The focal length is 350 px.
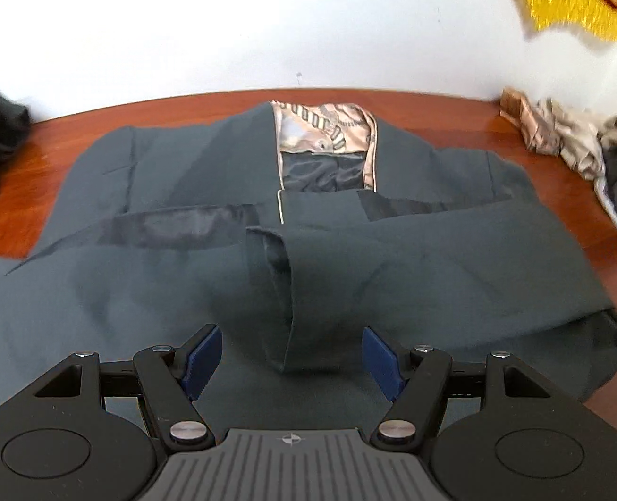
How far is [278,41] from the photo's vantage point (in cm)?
41.0

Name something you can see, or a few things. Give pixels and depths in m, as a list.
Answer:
- reddish-brown table [46, 147]: 0.340 m
- dark grey jacket [193, 274]: 0.255 m
- wooden table [452, 123]: 0.510 m

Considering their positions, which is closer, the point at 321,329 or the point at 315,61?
the point at 321,329

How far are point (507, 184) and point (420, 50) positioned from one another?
264mm

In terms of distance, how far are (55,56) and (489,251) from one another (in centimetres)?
52.8

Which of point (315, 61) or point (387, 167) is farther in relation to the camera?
point (315, 61)

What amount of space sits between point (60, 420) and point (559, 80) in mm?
929

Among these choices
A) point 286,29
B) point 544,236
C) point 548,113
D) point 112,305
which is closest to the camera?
point 112,305

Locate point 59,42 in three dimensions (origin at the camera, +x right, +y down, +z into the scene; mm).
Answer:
(-297, -251, 293)

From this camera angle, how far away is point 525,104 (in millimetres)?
518

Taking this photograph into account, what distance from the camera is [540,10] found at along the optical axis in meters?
0.406

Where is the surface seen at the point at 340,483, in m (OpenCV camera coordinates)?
(0.006, 0.038, 0.049)

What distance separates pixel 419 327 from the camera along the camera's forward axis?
232 mm

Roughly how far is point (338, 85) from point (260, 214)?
298mm

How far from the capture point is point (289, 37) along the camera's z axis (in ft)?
1.340

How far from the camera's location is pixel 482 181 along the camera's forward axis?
1.195ft

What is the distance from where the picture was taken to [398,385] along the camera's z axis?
0.304 ft

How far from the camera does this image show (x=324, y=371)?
0.706ft
